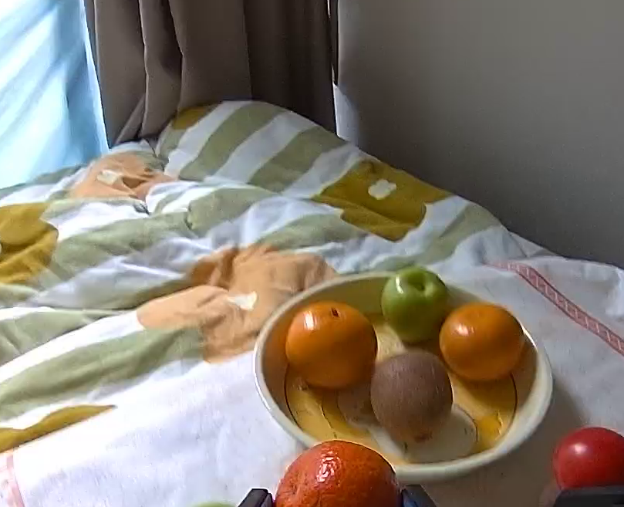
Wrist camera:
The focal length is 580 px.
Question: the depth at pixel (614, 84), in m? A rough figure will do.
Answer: It's about 0.87 m away.

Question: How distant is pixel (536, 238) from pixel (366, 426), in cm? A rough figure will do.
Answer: ~89 cm

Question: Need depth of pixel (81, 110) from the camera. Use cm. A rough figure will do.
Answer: Somewhere near 142 cm.

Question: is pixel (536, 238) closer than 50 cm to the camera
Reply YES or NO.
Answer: NO

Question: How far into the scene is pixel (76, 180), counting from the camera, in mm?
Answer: Its depth is about 1181 mm.

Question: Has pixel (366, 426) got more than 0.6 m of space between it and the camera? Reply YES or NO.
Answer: NO

